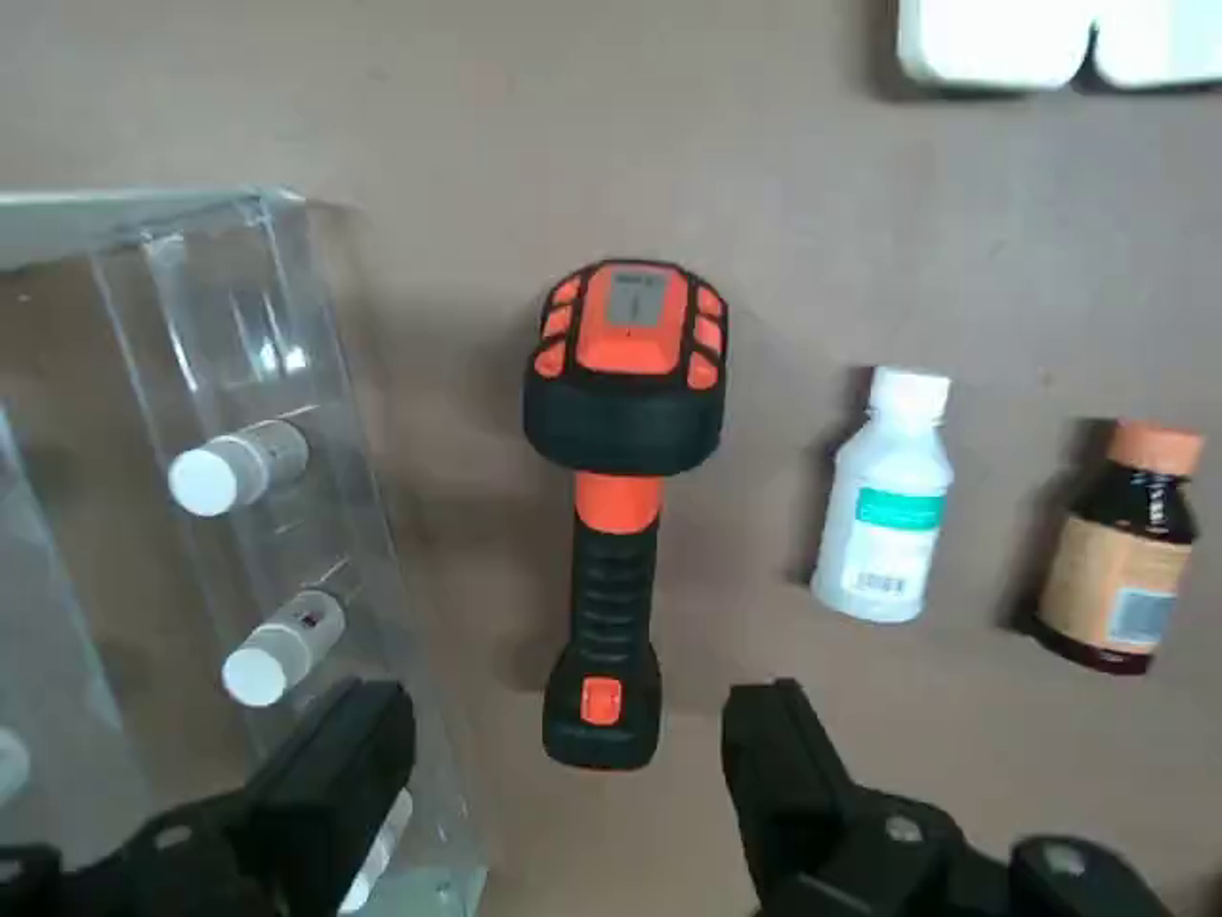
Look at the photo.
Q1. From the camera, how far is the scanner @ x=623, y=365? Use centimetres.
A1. 24.1 centimetres

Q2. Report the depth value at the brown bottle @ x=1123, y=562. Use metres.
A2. 0.286 metres

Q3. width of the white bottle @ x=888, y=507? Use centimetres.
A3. 4.1 centimetres

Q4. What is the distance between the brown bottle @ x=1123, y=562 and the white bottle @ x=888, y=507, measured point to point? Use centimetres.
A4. 9.6 centimetres

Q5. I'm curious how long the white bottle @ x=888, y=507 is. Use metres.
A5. 0.099 metres

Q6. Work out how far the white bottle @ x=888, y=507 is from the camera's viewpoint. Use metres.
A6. 0.285 metres

